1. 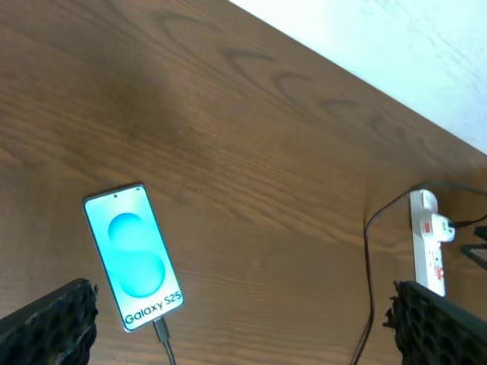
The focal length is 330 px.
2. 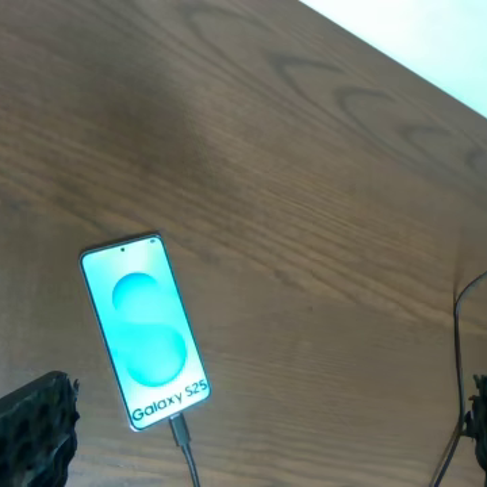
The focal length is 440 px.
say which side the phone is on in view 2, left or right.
Left

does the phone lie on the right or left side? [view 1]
Left

